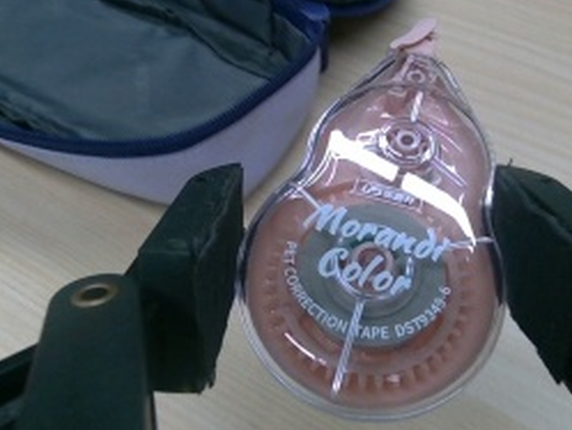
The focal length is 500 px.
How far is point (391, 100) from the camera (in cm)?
9.7
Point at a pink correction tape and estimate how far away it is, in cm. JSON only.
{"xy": [373, 277], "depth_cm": 7.9}
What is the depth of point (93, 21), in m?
0.27
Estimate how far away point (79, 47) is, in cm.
25.8
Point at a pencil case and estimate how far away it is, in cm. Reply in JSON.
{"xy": [106, 33], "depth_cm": 26.4}
